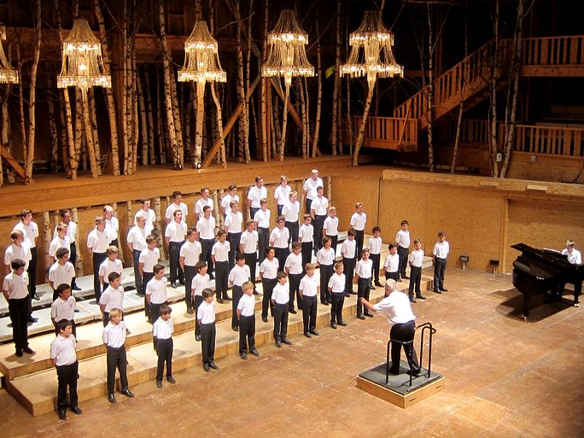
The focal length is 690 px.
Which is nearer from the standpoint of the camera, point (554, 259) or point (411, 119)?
point (554, 259)

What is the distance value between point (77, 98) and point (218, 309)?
5.09 m

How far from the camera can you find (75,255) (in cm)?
1157

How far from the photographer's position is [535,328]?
11.3 m

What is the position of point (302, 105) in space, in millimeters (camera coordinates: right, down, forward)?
(263, -2799, 16868)

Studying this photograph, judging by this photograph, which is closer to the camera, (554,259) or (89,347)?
(89,347)

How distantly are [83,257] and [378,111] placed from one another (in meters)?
9.70

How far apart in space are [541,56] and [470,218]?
3763 mm

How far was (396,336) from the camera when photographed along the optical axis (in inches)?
341

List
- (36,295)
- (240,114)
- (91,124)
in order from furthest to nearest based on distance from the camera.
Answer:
(240,114) > (91,124) > (36,295)

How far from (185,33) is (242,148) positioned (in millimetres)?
2838

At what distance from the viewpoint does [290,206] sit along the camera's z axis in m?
13.2

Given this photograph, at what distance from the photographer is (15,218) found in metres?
11.8

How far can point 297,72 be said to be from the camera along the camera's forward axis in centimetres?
1148

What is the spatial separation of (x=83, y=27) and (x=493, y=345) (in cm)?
769

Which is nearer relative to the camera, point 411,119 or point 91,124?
point 91,124

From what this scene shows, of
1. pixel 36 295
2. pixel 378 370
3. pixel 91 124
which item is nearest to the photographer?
pixel 378 370

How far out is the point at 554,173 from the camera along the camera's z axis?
1449cm

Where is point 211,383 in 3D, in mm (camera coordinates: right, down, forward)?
(-1075, 2194, 9138)

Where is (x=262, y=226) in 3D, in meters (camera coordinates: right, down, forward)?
(-0.55, 0.14, 12.87)

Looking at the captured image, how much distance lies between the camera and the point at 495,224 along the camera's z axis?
14.2 meters

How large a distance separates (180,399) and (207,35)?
222 inches

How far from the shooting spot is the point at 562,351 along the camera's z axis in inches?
406
